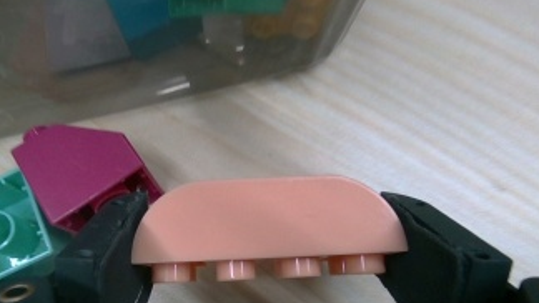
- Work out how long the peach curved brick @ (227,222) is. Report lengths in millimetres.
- 54 mm
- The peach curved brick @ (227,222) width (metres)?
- 0.016 m
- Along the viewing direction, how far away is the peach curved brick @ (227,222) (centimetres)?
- 7.3 cm
